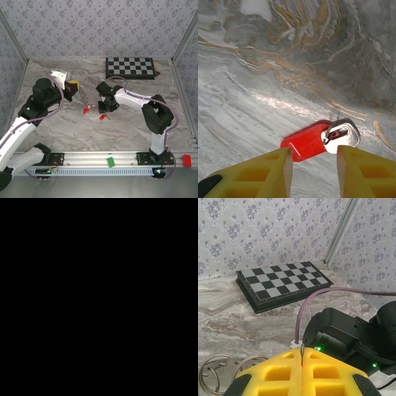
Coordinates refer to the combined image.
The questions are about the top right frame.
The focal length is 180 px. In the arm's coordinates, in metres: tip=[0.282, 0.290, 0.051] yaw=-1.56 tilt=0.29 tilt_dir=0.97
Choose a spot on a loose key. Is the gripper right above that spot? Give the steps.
Loose key: pixel (305, 142)
Where the gripper would land: (326, 124)
Error right in the picture ≈ -0.014 m
Error up in the picture ≈ -0.015 m
Picture right, in the arm's axes = (cos(yaw), sin(yaw)) = (cos(-1.56), sin(-1.56)) = (0.011, -1.000)
Picture up, in the arm's axes = (-sin(yaw), cos(yaw)) = (1.000, 0.011)
Move = error right × picture right + error up × picture up = -0.014 × (0.011, -1.000) + (-0.015) × (1.000, 0.011) = (-0.015, 0.014) m
Goal = tip + move = (0.282, 0.290) + (-0.015, 0.014) = (0.267, 0.304) m
Distance to move = √((-0.015)² + 0.014²) = 0.021 m
Lined up (within 0.02 m)? 0.021 ≥ 0.02, so no
